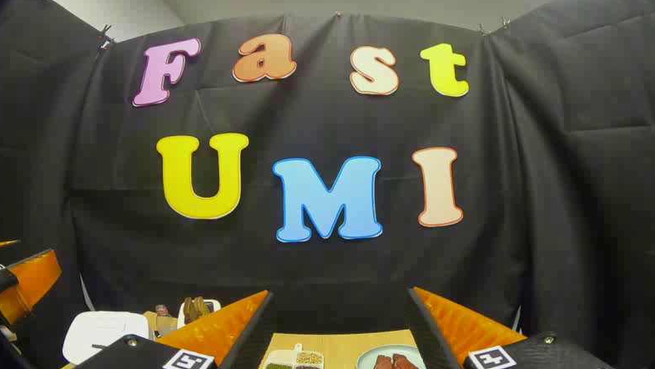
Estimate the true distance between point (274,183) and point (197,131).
34.1 cm
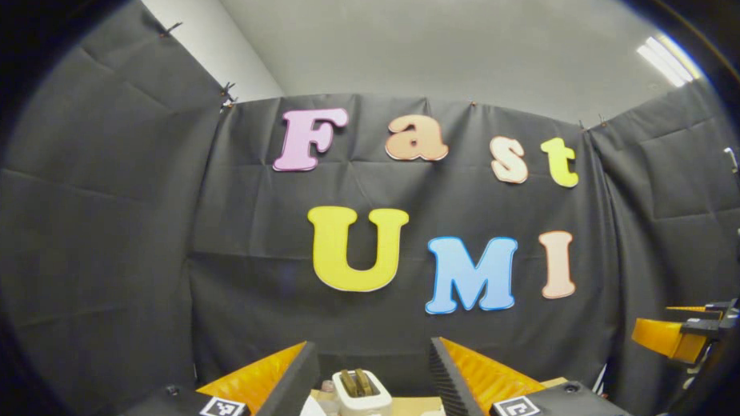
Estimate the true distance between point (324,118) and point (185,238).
87.1 cm
